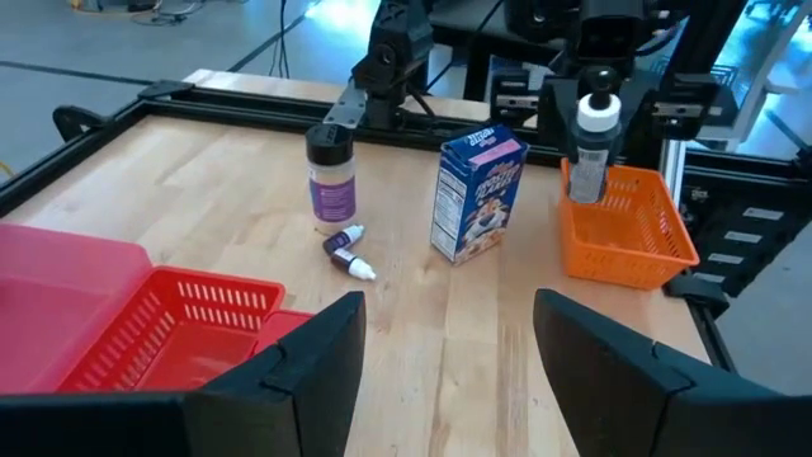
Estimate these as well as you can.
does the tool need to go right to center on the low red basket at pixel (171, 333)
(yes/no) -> no
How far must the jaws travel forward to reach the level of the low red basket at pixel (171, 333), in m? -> 0.195 m
